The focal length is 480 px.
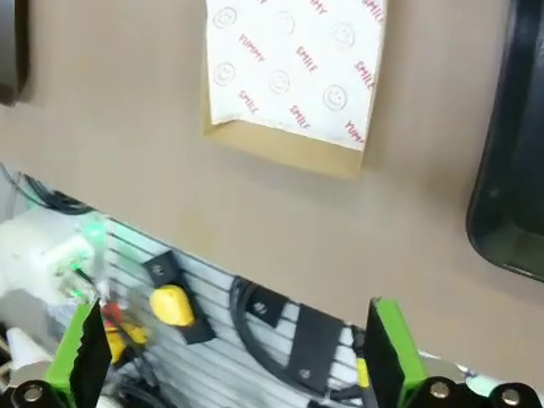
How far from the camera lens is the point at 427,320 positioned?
13.97 inches

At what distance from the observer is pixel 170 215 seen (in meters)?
0.45

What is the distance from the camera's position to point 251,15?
1.074ft

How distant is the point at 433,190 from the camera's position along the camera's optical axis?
1.044 feet

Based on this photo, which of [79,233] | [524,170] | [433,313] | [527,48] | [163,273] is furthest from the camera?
[79,233]

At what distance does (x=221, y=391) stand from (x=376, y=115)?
578 mm

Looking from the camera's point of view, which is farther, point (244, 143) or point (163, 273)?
point (163, 273)

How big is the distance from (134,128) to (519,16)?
1.136 ft

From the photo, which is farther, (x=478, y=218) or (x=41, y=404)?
(x=478, y=218)

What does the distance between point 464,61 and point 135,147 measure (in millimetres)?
308

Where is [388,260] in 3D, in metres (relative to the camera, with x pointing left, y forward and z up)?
(-0.089, 0.354, -0.043)

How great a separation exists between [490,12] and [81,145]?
420 mm

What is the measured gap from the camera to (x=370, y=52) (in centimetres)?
30.4

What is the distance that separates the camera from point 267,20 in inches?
12.88

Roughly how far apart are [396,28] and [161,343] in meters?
0.65

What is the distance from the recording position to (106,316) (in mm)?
769

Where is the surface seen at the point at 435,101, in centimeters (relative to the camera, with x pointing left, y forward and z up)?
(-10.8, 29.7, 6.6)

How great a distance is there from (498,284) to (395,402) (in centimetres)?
25.2

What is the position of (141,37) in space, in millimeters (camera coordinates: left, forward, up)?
(115, 398, 149)

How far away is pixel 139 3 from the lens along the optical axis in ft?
1.26

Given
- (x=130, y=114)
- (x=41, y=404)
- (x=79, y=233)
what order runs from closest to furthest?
(x=41, y=404), (x=130, y=114), (x=79, y=233)

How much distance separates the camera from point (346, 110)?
1.074ft
